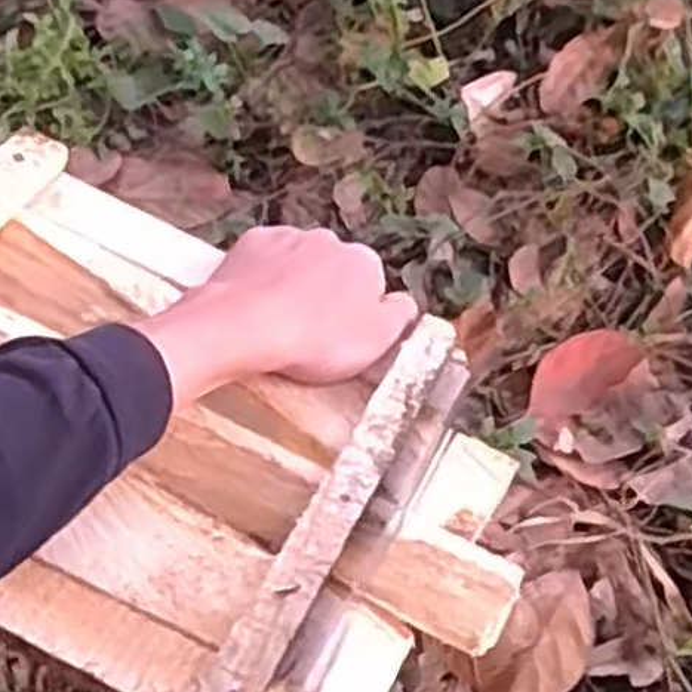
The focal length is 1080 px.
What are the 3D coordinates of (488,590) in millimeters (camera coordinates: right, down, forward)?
(63, 109, 478)

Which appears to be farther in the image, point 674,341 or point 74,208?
point 674,341

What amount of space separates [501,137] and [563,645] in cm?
42.4

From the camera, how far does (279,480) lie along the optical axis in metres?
0.50

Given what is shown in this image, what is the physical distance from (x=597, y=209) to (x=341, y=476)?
52.4 cm

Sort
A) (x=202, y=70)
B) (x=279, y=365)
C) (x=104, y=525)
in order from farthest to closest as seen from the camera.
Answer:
(x=202, y=70)
(x=279, y=365)
(x=104, y=525)

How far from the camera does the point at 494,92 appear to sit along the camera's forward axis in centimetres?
95.6

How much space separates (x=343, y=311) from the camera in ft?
1.78

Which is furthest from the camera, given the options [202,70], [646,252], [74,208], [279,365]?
[646,252]

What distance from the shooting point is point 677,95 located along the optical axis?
0.94m

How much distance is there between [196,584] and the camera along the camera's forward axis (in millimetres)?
447

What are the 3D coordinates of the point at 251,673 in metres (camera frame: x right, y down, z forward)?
(-0.036, 0.127, 0.408)

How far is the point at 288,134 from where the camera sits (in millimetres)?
920

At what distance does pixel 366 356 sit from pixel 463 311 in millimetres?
305

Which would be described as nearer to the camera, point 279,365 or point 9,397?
point 9,397

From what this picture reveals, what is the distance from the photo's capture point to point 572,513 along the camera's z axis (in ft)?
2.65

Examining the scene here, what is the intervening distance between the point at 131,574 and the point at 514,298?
525mm

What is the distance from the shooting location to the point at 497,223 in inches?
37.29

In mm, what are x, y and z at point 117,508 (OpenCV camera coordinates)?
(-100, 71, 465)

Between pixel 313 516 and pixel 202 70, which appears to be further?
pixel 202 70

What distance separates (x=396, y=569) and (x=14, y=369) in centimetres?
18.8

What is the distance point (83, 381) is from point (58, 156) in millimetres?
226

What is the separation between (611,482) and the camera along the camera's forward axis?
826 mm
